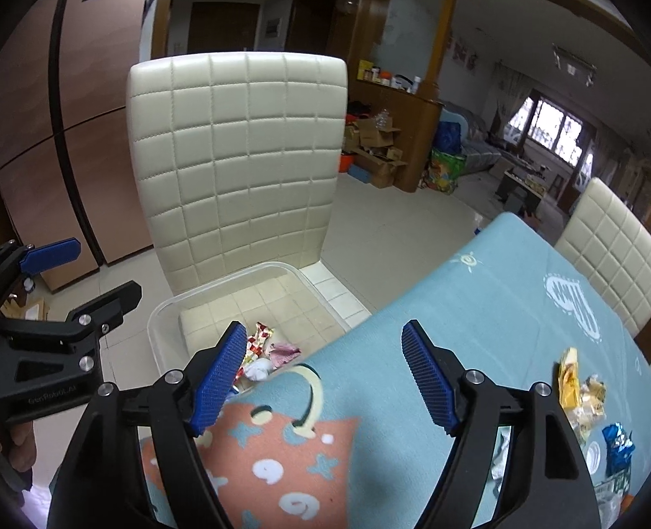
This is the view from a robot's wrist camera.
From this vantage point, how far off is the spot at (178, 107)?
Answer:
27.8 centimeters
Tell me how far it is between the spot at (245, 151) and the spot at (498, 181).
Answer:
416.0 centimeters
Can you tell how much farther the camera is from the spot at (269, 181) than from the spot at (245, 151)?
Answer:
6.2 centimeters
